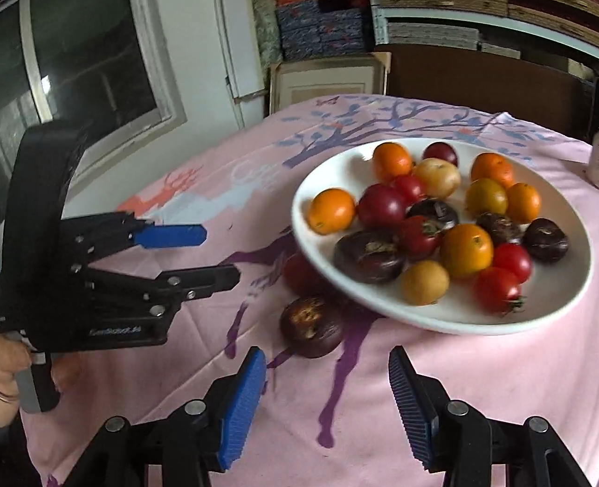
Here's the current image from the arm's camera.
Question: What's the z-distance of the spot at (380, 306) from the camera in centimetres?
Answer: Approximately 14.0 cm

Question: What's the distance from my viewpoint to the spot at (412, 285) in centimetres?
Answer: Approximately 16.1 cm

Question: What is the distance between the camera and the spot at (464, 430) in centimetres?
Answer: Approximately 5.5 cm

Question: How far back from the lens is the spot at (407, 198) in centimetres?
Answer: Approximately 23.2 cm

Question: Estimate the camera's range to the spot at (226, 458). I need it in centimetres.
Answer: Approximately 6.0 cm

Question: the depth at the spot at (131, 136) in centimetres?
Answer: Approximately 112.5 cm

Question: Let me know whether the spot at (283, 436) is farther from the camera than 6 cm.
Answer: Yes

